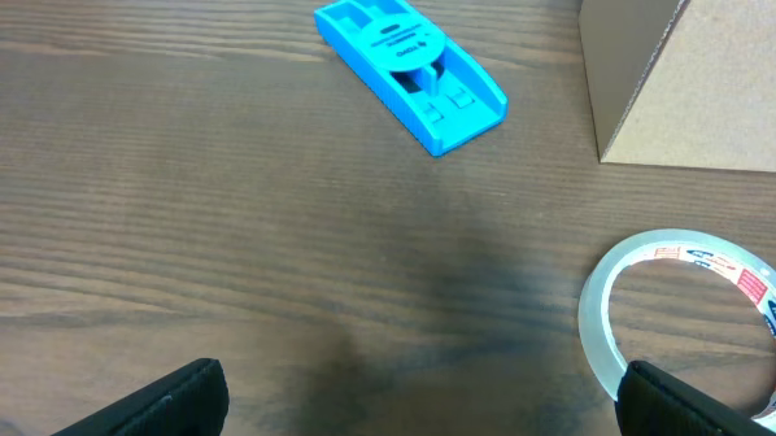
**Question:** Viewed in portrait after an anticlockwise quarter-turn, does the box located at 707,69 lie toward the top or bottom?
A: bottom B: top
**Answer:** B

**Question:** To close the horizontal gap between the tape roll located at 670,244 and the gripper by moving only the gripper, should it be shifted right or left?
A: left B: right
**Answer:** B

